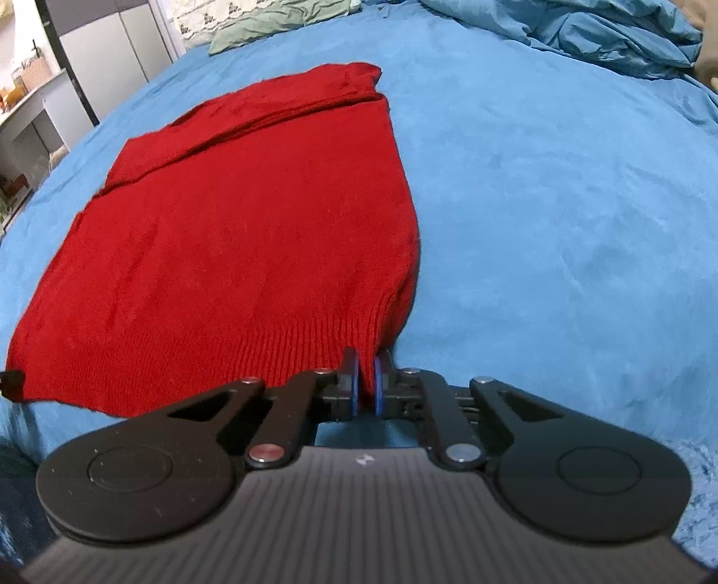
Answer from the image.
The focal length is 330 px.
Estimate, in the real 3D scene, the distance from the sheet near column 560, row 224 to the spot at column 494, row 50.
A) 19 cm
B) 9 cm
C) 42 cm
C)
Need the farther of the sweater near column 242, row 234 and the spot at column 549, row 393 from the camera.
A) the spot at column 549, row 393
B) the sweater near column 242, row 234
B)
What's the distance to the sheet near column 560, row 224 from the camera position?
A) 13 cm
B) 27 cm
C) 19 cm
C)
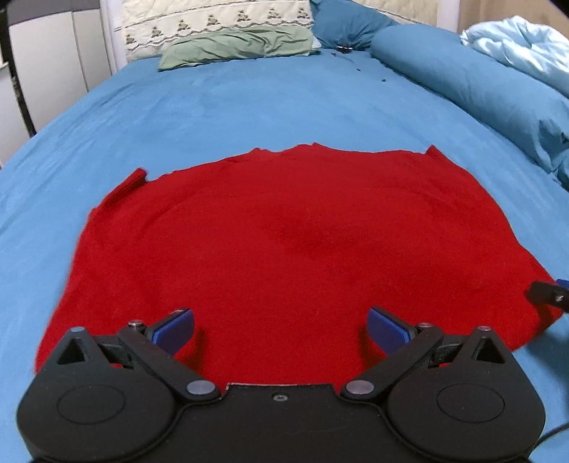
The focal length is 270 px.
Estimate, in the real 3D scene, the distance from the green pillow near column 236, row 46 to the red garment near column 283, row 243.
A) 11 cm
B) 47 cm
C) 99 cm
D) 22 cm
C)
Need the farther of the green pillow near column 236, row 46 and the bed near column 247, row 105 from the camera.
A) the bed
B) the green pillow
B)
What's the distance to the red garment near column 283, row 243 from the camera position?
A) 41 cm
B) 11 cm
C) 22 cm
C)
